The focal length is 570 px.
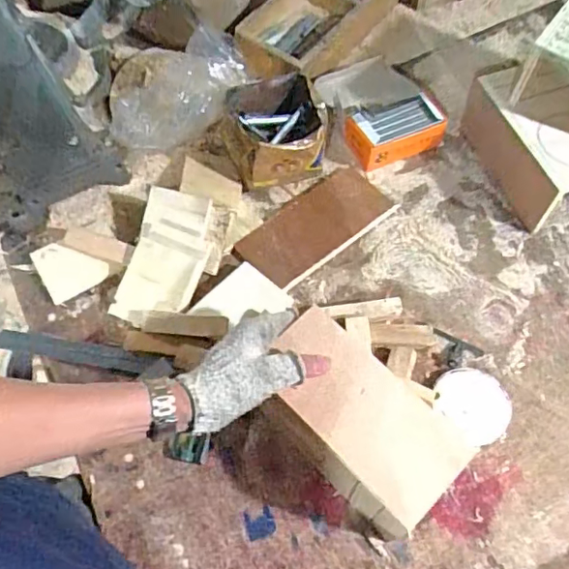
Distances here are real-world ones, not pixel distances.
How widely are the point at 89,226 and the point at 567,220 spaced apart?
2.004 ft

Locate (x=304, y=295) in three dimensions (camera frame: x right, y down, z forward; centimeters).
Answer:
(2.4, 1.4, 68.7)

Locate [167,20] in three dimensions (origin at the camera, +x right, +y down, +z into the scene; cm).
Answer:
(-16.5, -37.4, 80.1)

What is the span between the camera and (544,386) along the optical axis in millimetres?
622

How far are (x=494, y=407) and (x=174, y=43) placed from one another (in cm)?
68.3

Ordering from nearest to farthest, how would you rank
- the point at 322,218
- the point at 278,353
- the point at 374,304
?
1. the point at 278,353
2. the point at 374,304
3. the point at 322,218

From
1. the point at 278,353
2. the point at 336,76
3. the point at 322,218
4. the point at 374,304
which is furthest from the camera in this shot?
the point at 336,76

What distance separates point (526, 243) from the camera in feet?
2.298

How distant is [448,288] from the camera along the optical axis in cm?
67.9

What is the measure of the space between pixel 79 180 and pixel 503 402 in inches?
23.22

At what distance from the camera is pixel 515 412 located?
61.1 centimetres

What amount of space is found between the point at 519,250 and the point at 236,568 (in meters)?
0.486

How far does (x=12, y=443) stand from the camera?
0.419m

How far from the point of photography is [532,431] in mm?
601

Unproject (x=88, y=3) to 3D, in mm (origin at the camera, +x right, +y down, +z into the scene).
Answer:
(-293, -421, 846)

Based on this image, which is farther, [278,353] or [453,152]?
[453,152]

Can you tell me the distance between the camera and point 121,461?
0.598m

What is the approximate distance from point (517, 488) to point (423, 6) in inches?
27.59

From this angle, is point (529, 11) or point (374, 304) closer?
point (374, 304)

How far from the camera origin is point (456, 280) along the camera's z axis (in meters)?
0.684

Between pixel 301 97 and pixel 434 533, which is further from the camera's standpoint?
pixel 301 97

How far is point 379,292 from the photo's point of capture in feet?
2.235

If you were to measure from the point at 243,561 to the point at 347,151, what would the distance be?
503 mm
